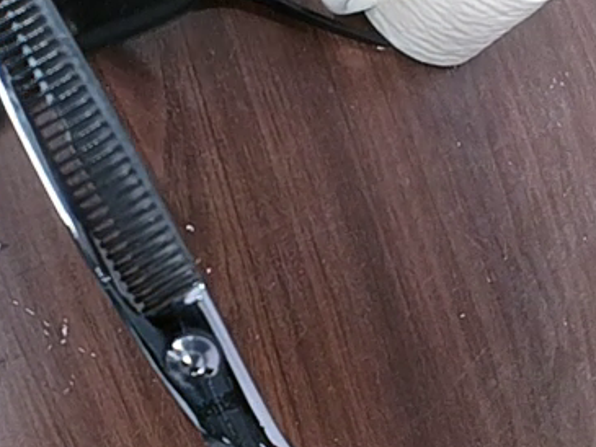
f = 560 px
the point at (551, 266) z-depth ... 0.337 m
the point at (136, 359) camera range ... 0.240 m
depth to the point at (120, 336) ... 0.238 m
